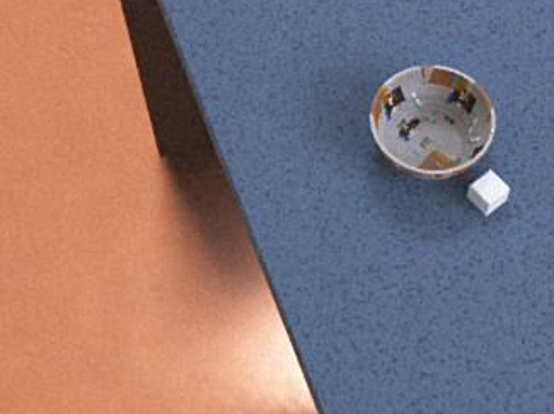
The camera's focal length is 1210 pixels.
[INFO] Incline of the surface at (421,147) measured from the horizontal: 0 deg
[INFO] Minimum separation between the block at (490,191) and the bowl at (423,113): 1.2 centimeters
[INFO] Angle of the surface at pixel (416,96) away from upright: 29 deg
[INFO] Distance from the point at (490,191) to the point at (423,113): 10.0 centimeters
